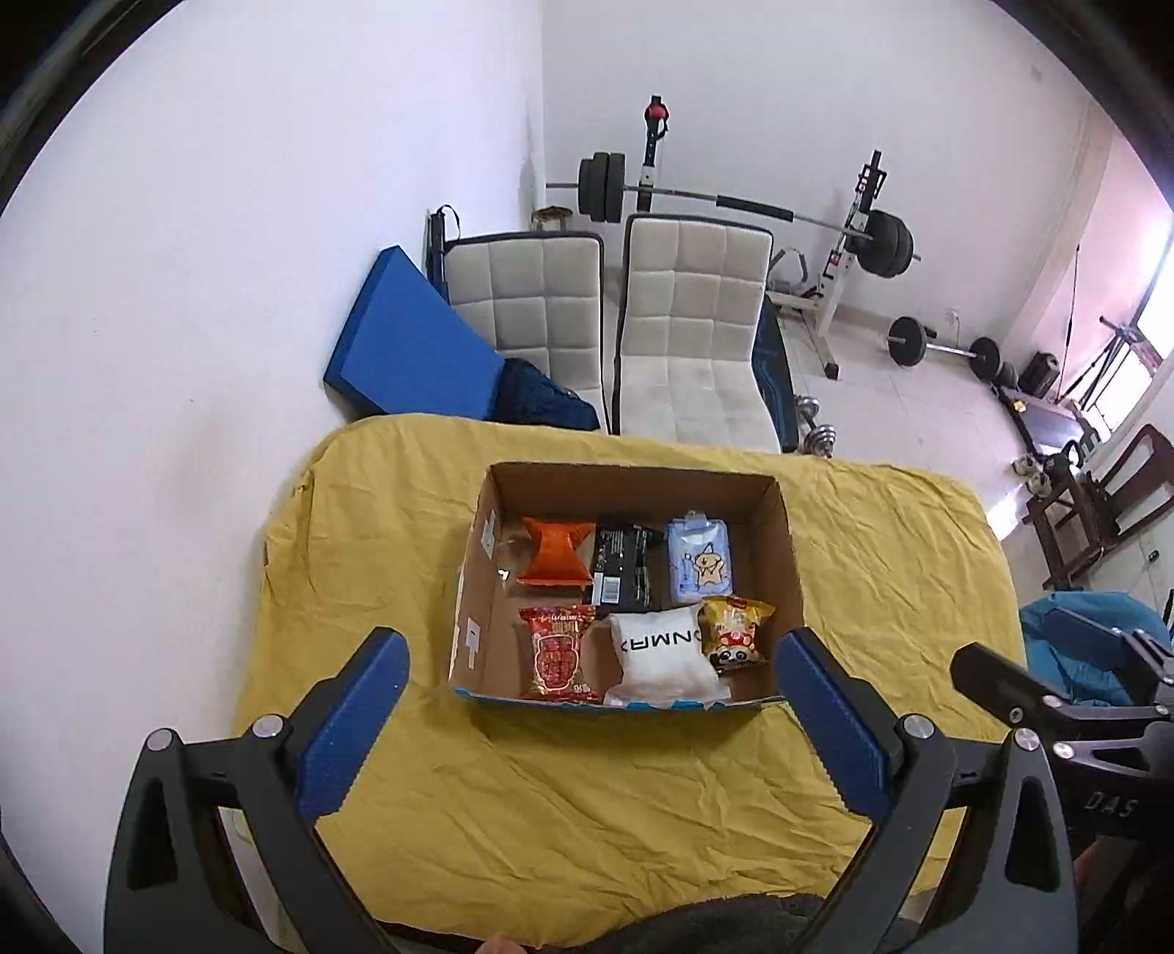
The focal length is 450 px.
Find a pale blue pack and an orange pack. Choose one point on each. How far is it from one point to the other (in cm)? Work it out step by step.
Pale blue pack: pixel (698, 561), depth ≈ 49.9 cm
Orange pack: pixel (555, 561), depth ≈ 48.7 cm
Gap in the image plane ≈ 16.2 cm
Depth gap = 49.9 - 48.7 = 1.2 cm
Distance = √(gap in the image plane² + depth gap²) = √(16.2² + 1.2²) = 16.2 cm
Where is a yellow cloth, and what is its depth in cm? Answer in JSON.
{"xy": [588, 793], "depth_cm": 39.3}
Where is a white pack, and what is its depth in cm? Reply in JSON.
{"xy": [665, 656], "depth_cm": 42.2}
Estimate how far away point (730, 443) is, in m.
1.053
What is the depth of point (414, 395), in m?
0.754
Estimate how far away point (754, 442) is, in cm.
105.6
